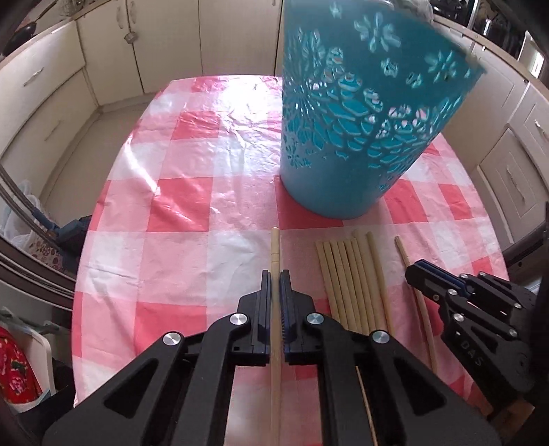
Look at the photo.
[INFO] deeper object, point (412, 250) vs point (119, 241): point (412, 250)
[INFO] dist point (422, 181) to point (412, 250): 4 inches
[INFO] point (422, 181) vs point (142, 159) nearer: point (142, 159)
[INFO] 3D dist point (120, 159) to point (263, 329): 9 inches
